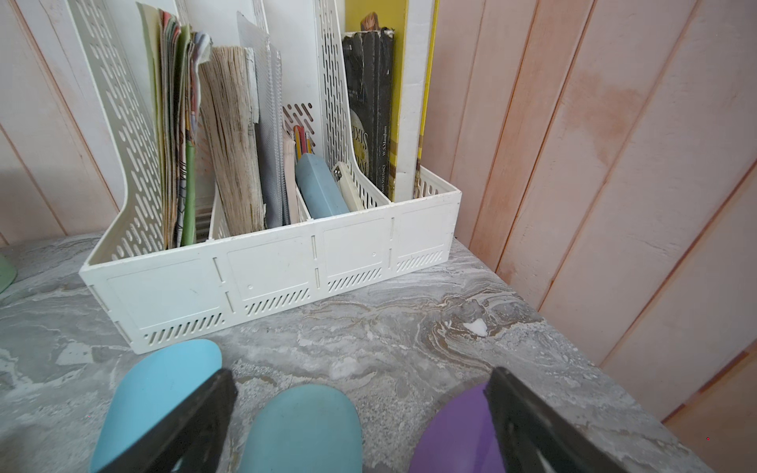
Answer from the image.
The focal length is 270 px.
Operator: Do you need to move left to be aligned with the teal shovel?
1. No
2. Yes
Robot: 2. Yes
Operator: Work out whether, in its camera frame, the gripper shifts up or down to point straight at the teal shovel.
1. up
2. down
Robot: 2. down
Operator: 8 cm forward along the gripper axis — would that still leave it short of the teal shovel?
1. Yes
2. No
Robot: 2. No
